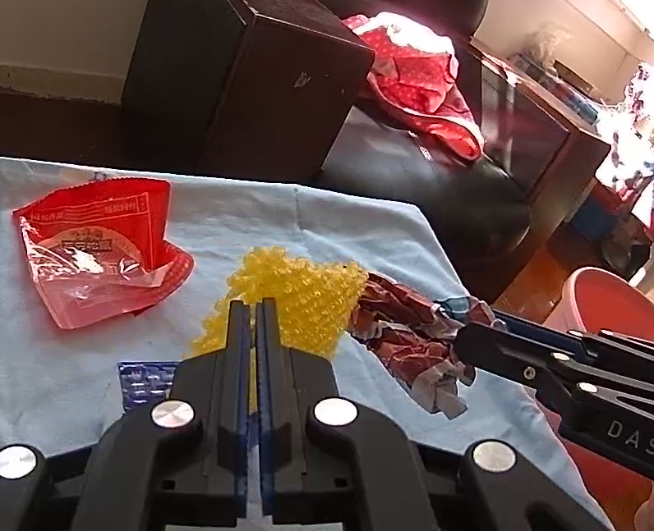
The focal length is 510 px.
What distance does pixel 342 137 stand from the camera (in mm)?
810

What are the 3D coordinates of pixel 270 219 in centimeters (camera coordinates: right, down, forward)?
(-4.0, -3.3, 35.8)

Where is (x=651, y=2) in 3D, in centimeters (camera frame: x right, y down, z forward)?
(166.2, -118.2, 187.0)

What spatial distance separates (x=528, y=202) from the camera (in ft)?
3.397

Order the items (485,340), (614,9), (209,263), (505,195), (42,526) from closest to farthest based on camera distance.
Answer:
1. (42,526)
2. (485,340)
3. (209,263)
4. (505,195)
5. (614,9)

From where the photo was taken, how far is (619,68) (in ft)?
6.910

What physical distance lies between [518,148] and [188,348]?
3.239 feet

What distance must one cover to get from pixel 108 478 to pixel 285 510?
1.07 inches

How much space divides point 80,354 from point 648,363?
26.5 cm

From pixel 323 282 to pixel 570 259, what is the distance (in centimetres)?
196.1

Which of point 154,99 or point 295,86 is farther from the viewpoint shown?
point 154,99

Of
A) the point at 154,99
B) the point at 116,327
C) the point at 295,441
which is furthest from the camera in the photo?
the point at 154,99

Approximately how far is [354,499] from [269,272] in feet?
0.253

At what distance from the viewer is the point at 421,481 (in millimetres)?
69

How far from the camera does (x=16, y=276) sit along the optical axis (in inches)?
9.04

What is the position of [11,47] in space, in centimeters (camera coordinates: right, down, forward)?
(-79.1, -53.5, 100.8)

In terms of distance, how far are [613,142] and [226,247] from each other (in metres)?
1.632

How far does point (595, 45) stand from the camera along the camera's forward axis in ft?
6.282

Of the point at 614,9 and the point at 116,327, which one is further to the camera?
the point at 614,9

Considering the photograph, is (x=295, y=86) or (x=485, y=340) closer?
(x=485, y=340)

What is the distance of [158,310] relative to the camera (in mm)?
264

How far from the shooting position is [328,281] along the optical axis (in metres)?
0.160

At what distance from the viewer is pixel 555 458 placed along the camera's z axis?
11.78 inches
